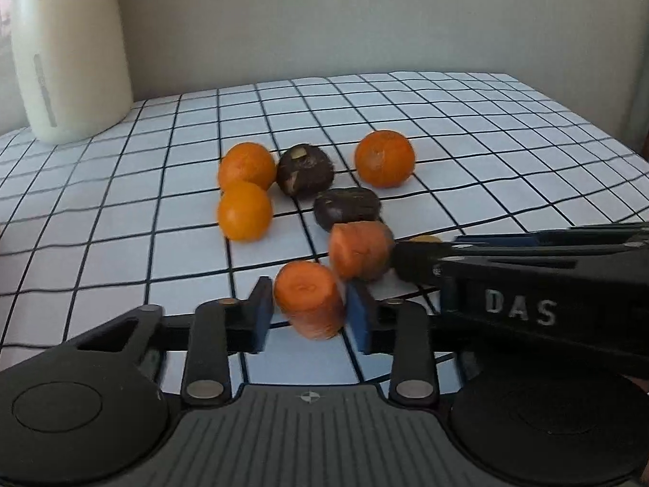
Question: If a marble started at the cream thermos jug at [70, 60] and rolled straight toward the right edge of the photo, would it cross the photo's centre line?
Options: no | yes
Answer: yes

Question: For a vector drawn from the cream thermos jug at [70, 60] to the small orange fruit at [383, 155] in image coordinates, does its horizontal component point right or left?
Options: right | left
Answer: right

